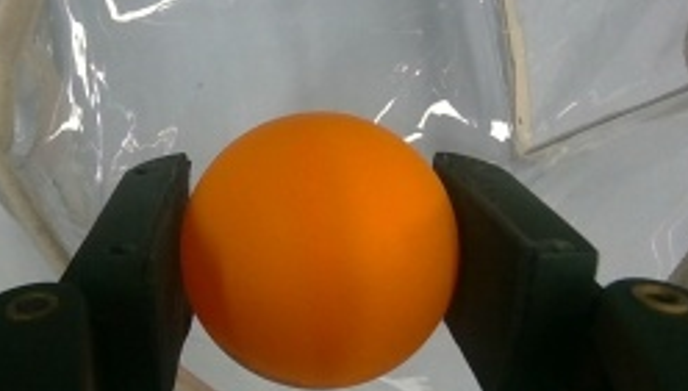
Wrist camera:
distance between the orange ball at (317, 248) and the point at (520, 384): 3.3 cm
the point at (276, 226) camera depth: 8.6 cm
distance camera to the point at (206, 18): 30.7 cm
